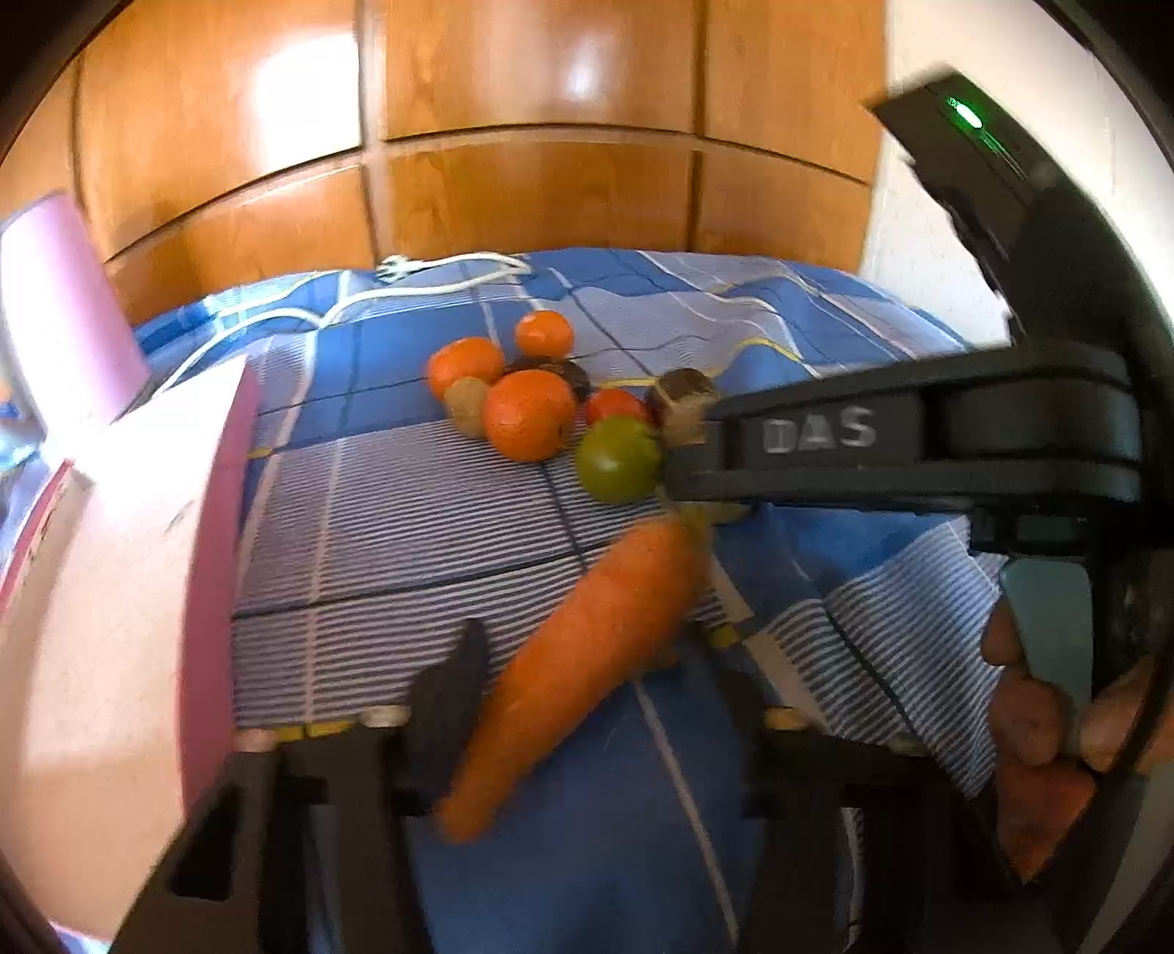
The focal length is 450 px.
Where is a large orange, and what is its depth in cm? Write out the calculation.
Position in the image: (527, 415)
Endpoints: (483, 415), (574, 415)
Size in the image = 574 - 483 = 91 px
Actual size ≈ 3.8 cm
Depth = focal length × actual size / size in the image = 450 × 3.8 / 91 = 18.8 cm
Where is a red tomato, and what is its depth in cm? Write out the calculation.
Position in the image: (609, 402)
Endpoints: (585, 406), (645, 407)
Size in the image = √((645 - 585)² + (407 - 406)²) = 60 px
Actual size ≈ 2.6 cm
Depth = focal length × actual size / size in the image = 450 × 2.6 / 60 = 19.5 cm
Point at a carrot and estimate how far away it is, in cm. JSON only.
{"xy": [633, 601], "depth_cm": 11.1}
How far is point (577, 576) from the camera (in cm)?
14.8
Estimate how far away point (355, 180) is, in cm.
34.1
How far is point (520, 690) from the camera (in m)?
0.099
